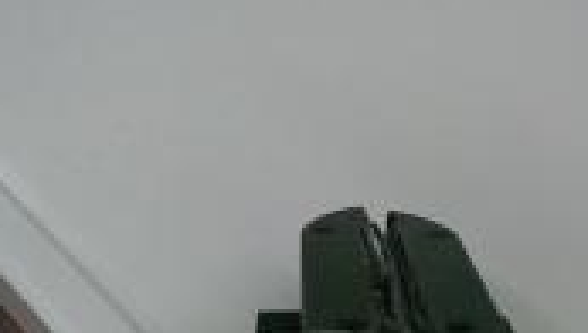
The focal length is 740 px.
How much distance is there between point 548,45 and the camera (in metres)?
0.158

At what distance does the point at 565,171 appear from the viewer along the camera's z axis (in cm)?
13.2

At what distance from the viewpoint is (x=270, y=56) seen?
0.152 meters

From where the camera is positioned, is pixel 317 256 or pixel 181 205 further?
pixel 181 205

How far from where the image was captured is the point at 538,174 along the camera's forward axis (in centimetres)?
13.2

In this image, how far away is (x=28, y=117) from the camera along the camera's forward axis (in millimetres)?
136

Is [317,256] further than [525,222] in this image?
No

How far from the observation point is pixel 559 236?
0.122 m

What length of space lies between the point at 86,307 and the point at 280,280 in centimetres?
2.9

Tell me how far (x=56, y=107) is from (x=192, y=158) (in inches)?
1.13

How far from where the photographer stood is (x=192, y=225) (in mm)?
120

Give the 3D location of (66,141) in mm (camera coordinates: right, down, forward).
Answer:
(-40, -4, 133)

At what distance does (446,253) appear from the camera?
3.42 inches

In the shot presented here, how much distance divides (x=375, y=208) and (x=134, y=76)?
5.6cm

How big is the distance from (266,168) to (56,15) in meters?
0.062

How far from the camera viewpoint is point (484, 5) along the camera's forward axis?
16.7 centimetres

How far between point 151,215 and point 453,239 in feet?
0.174

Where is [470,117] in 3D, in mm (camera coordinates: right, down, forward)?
(34, -9, 142)

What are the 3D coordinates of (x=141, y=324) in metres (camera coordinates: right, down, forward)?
(-0.022, 0.023, 0.107)

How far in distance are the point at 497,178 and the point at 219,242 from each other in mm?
51
